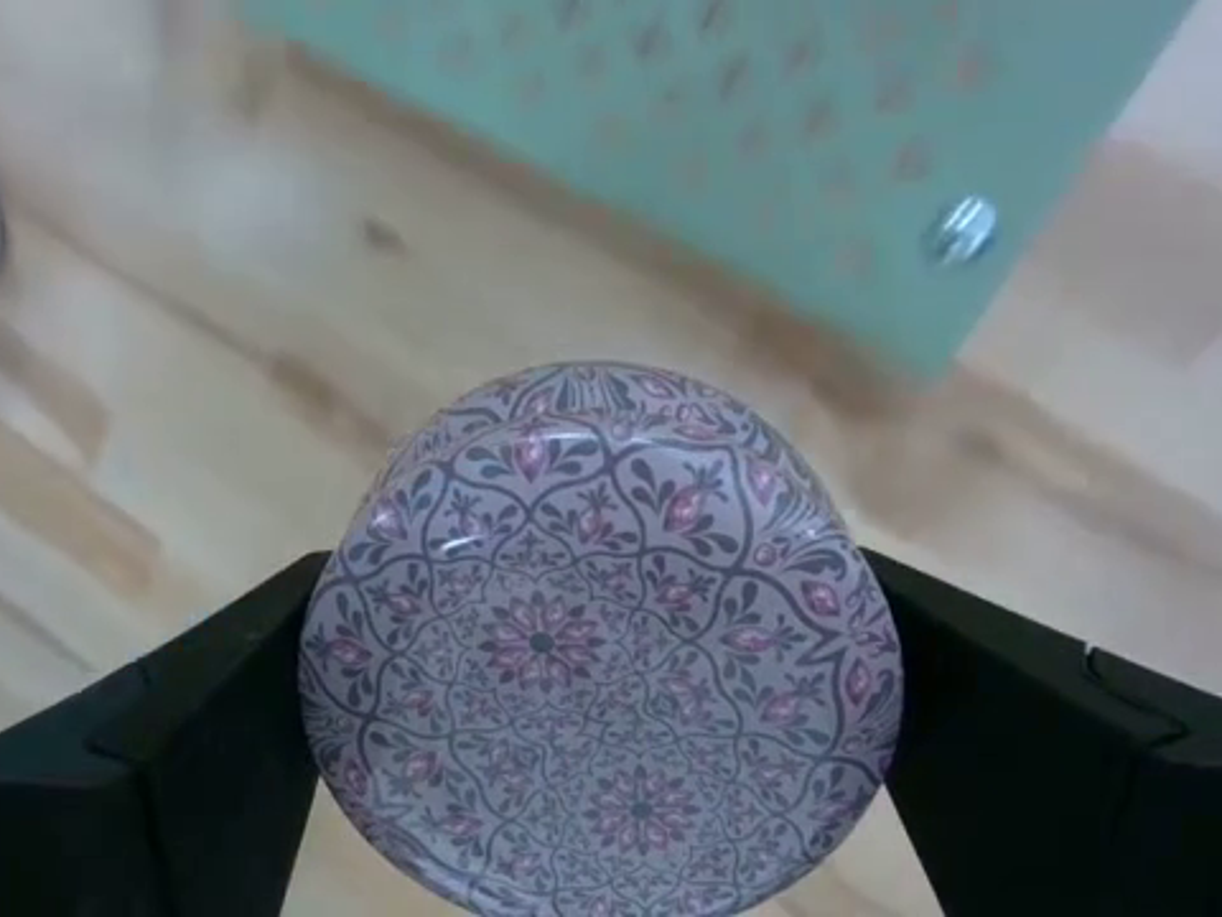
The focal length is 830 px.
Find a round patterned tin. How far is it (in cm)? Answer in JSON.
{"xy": [599, 671], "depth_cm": 7.9}
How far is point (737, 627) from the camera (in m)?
0.076
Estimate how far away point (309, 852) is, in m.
0.382
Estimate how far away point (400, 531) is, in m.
0.079
